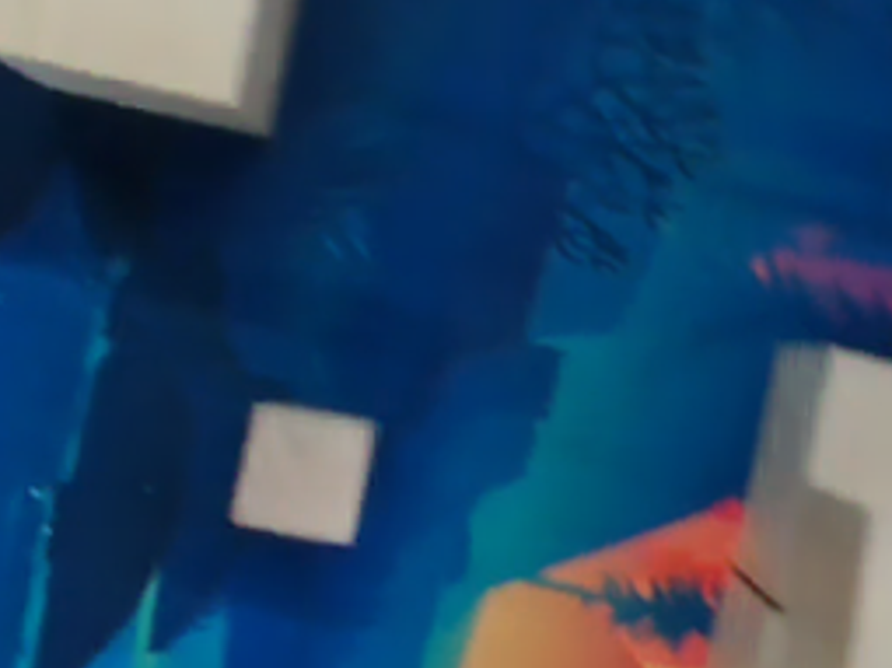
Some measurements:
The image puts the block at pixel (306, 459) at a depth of 15.4 inches.
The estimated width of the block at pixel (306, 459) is 1.2 inches.
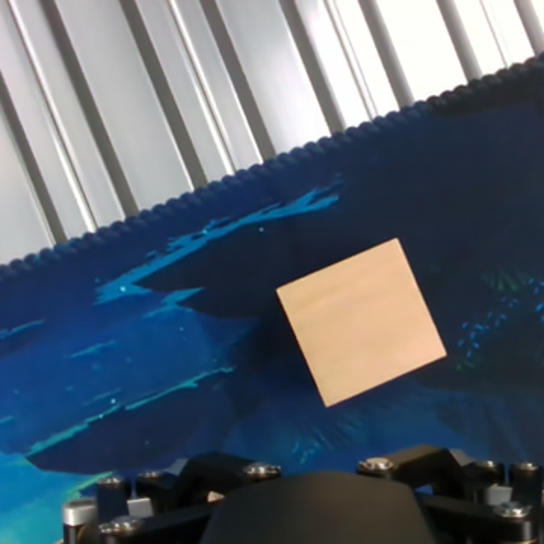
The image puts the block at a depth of 12.3 inches.
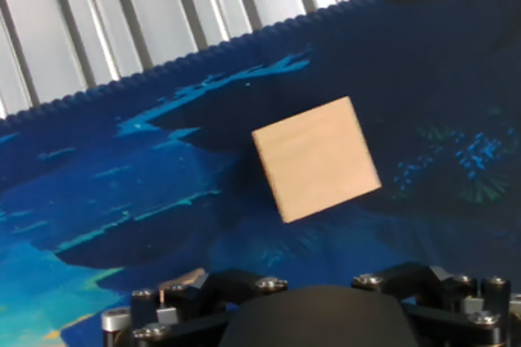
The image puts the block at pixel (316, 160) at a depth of 13.7 inches.
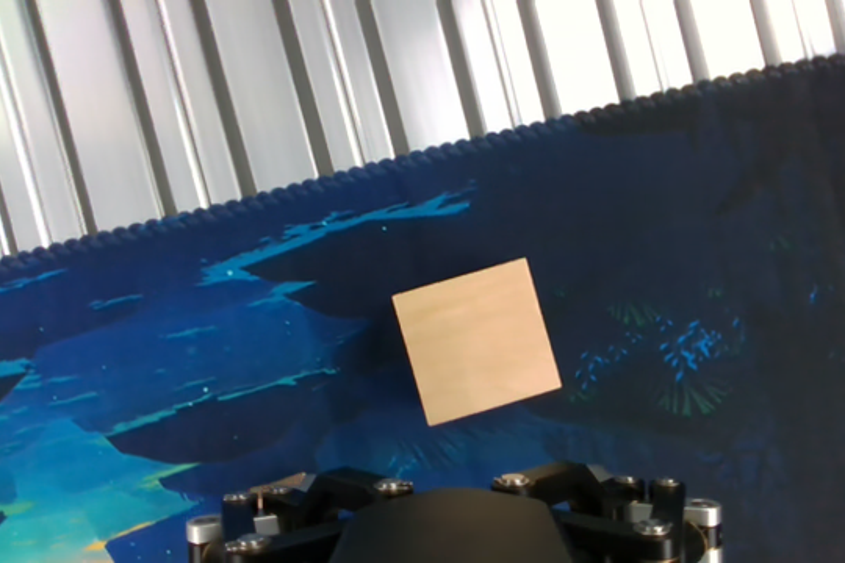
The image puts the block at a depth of 12.0 inches.
